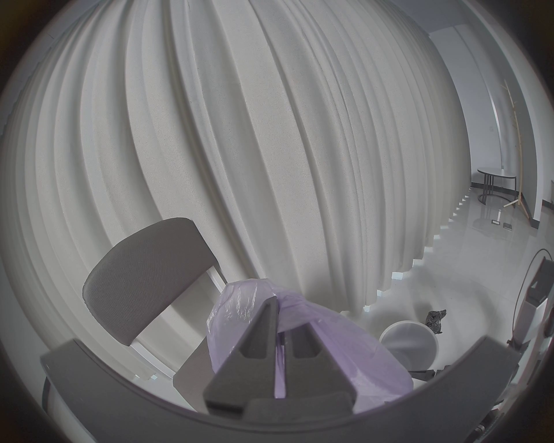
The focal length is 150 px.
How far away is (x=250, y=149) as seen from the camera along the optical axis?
43.4 centimetres

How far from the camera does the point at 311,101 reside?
0.43 meters

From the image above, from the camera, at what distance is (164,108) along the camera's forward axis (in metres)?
0.32

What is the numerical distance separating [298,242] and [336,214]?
188 millimetres

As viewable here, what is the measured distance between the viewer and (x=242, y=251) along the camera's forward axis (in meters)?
0.52

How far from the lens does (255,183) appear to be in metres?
0.45

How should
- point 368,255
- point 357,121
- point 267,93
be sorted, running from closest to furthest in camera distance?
point 267,93 < point 357,121 < point 368,255

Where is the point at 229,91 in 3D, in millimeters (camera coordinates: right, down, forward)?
(-145, -406, 359)

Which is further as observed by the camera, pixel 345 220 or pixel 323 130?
pixel 345 220

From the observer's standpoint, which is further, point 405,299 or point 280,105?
point 405,299

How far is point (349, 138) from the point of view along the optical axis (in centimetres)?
44.0

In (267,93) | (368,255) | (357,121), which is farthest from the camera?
(368,255)

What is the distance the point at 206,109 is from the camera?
1.044ft

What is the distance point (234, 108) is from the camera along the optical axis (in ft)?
1.25

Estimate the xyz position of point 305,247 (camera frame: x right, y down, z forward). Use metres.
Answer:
(0.111, 0.093, 0.559)

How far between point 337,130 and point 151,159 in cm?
61.4

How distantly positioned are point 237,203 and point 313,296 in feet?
1.80

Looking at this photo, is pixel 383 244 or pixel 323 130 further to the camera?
pixel 383 244

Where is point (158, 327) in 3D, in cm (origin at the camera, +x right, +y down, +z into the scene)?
(-50.5, 45.2, 45.5)

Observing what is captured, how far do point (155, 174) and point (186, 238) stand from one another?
9.40 inches

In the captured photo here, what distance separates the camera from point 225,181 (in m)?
0.39

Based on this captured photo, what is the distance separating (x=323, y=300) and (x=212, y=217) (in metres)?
0.60

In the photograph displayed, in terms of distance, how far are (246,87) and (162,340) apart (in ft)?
3.48
